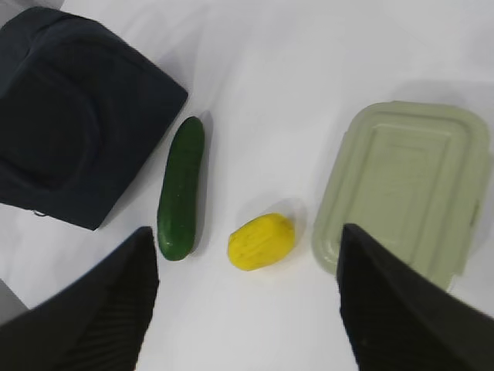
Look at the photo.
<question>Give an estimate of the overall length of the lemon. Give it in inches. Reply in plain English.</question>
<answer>close to 2.6 inches</answer>
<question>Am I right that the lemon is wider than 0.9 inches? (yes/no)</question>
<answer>yes</answer>
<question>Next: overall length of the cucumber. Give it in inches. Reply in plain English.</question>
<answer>Around 6.8 inches long.</answer>
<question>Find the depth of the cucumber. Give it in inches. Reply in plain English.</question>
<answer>About 17.0 inches from the camera.</answer>
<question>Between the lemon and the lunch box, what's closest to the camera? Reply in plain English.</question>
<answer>Closer: the lunch box</answer>
